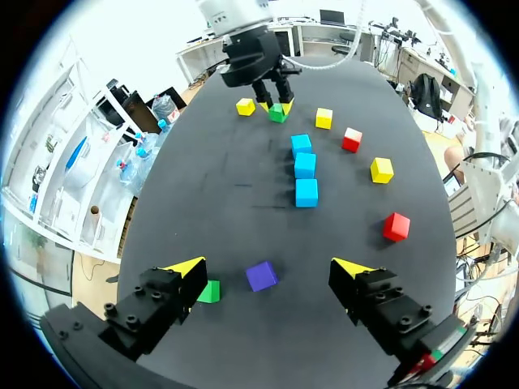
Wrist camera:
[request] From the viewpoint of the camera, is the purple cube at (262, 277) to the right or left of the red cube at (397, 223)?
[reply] left
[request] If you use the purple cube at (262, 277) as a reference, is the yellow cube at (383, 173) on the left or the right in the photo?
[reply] right
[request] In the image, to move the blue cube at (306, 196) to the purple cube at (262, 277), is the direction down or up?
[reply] down
